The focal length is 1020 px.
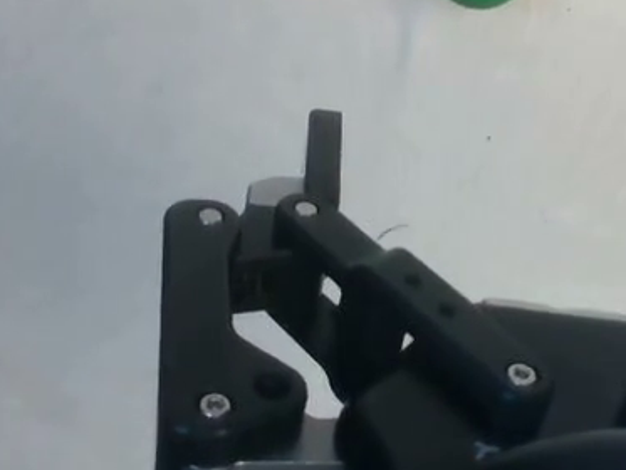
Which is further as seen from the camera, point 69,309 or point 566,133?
point 69,309

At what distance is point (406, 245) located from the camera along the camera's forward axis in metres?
0.54

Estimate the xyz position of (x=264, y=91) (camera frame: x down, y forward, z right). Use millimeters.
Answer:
(-68, 494, -23)

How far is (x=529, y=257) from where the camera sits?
0.54 meters

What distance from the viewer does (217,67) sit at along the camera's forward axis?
0.49 metres

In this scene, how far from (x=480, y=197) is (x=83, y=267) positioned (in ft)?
0.71

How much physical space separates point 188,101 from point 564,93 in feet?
0.59

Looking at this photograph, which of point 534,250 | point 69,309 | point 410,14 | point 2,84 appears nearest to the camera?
point 410,14

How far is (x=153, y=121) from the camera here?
0.51 m

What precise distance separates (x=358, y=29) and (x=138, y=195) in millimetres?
145

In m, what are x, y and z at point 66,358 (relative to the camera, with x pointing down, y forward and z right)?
(0.072, 0.604, -0.143)

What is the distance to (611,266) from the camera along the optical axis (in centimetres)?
54.3

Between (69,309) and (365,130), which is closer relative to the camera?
(365,130)

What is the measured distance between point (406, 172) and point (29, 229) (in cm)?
20.0

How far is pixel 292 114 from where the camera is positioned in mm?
501

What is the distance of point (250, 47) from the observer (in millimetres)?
482

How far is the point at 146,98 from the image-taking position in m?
0.50

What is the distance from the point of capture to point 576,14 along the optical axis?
0.46m

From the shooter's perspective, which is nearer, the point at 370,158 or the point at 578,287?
the point at 370,158

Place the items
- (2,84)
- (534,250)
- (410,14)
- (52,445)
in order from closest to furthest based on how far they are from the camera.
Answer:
1. (410,14)
2. (2,84)
3. (534,250)
4. (52,445)

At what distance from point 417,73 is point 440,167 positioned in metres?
0.05

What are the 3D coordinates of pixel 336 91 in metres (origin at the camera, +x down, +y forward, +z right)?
(-0.068, 0.492, 0.011)

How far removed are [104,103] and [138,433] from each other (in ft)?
0.76
